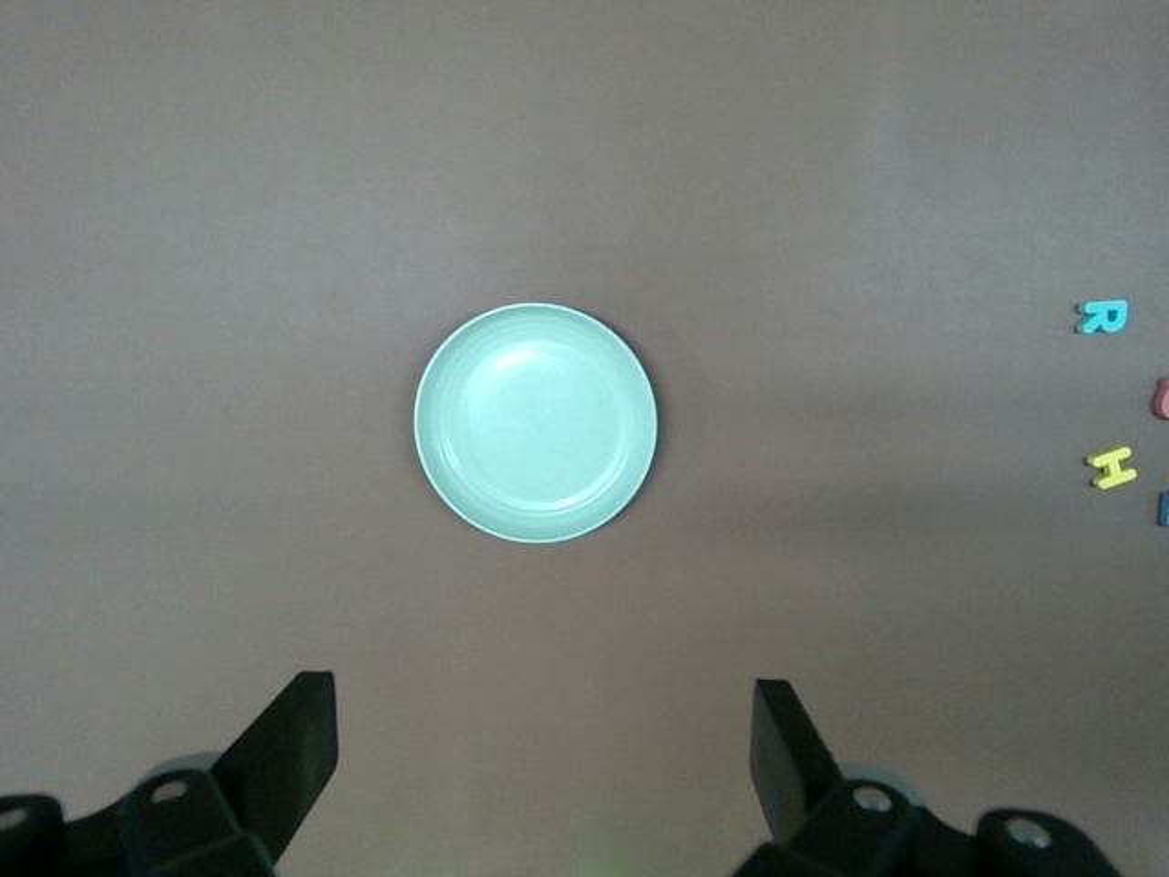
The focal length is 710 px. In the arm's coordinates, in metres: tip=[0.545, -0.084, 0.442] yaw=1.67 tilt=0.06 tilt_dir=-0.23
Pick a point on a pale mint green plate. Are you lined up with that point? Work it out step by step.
Pale mint green plate: pixel (534, 406)
Where the gripper would land: (588, 444)
Offset right in the image ≈ -0.045 m
Offset up in the image ≈ 0.033 m
Image right, in the arm's axes = (cos(yaw), sin(yaw)) = (cos(1.67), sin(1.67)) = (-0.099, 0.995)
Image up, in the arm's axes = (-sin(yaw), cos(yaw)) = (-0.995, -0.099)
Move = offset right × image right + offset up × image up = -0.045 × (-0.099, 0.995) + 0.033 × (-0.995, -0.099) = (-0.028, -0.048) m
Goal = tip + move = (0.545, -0.084) + (-0.028, -0.048) = (0.517, -0.132) m
Length of the move = √((-0.028)² + (-0.048)²) = 0.056 m
Lined up (within 0.02 m)? 0.056 ≥ 0.02, so no
